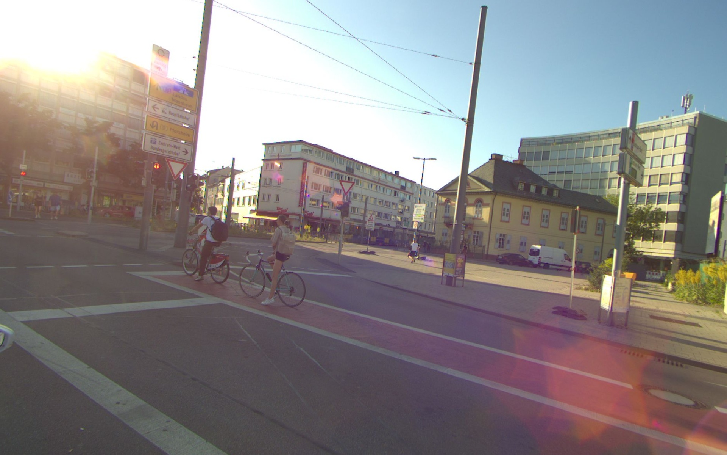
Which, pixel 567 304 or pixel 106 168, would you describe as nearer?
pixel 567 304

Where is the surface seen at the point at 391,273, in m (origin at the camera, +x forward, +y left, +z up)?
(17.63, -1.24, -1.64)

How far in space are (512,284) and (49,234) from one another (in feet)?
67.5

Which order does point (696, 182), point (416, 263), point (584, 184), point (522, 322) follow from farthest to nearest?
point (584, 184) > point (696, 182) > point (416, 263) > point (522, 322)

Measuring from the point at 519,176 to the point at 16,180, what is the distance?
6308 cm

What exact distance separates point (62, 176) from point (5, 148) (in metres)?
7.61

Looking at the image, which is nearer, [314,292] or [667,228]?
[314,292]

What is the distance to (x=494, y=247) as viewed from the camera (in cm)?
5089

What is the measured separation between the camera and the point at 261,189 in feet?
233

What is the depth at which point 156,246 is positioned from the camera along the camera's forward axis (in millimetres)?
15949

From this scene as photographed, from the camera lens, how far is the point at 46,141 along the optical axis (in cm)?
3833

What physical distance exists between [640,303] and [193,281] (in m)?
17.3

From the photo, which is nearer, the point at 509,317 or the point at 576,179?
the point at 509,317

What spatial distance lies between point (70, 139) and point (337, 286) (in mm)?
50045

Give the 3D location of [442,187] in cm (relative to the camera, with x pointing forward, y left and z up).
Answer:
(5678, -1180, 732)

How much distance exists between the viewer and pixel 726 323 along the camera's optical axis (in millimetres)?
12467

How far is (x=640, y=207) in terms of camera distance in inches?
2710

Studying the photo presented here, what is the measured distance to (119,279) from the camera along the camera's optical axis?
7892 mm

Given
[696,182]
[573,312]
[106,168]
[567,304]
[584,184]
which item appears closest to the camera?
[573,312]

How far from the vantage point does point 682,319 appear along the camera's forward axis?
12.4m

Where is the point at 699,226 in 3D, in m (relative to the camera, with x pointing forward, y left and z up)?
(64.75, -57.91, 1.78)

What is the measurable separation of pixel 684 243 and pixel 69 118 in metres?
93.2

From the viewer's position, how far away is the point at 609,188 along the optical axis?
74.0 metres
